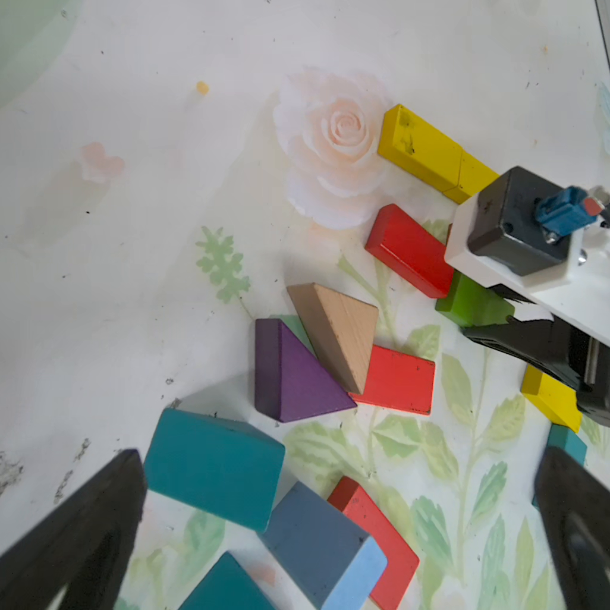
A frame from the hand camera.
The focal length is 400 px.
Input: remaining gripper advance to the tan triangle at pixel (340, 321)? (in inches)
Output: Approximately 3.8 in.
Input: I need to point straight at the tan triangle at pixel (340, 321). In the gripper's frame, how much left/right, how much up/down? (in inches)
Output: To line the gripper up with the tan triangle at pixel (340, 321) in its own frame, it should move 0.1 in to the left and 1.2 in down.
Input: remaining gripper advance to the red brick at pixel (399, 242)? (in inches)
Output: Approximately 6.1 in.
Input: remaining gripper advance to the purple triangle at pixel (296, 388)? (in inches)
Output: Approximately 2.7 in.
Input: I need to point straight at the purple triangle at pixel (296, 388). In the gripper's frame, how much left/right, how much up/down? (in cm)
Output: It's 2.2 cm to the left and 4.4 cm down in the gripper's frame.
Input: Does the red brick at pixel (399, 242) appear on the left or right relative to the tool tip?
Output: Right, that's it.
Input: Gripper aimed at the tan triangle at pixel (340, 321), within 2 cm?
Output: Nope
